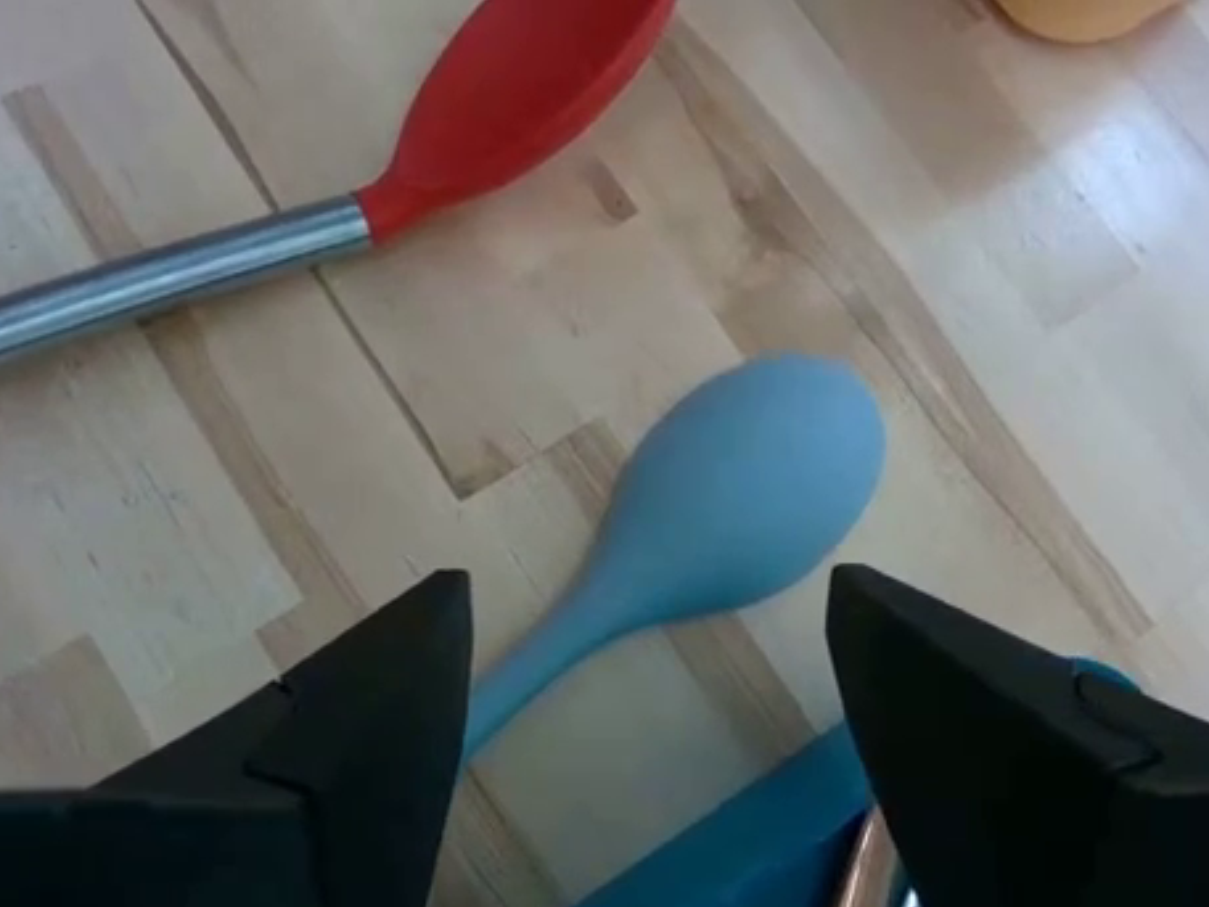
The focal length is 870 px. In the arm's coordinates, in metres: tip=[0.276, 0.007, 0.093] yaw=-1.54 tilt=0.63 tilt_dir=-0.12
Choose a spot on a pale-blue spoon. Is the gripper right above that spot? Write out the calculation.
Pale-blue spoon: pixel (702, 514)
Where the gripper would land: (584, 651)
Error right in the picture ≈ 0.029 m
Error up in the picture ≈ 0.034 m
Picture right, in the arm's axes = (cos(yaw), sin(yaw)) = (cos(-1.54), sin(-1.54)) = (0.031, -1.000)
Picture up, in the arm's axes = (-sin(yaw), cos(yaw)) = (1.000, 0.031)
Move = error right * picture right + error up * picture up = 0.029 * (0.031, -1.000) + 0.034 * (1.000, 0.031) = (0.035, -0.028) m
Target = tip + move = (0.276, 0.007) + (0.035, -0.028) = (0.311, -0.021) m
Length of the move = sqrt(0.035^2 + (-0.028)^2) = 0.045 m
Lined up (within 0.02 m)? 0.045 >= 0.02, so no
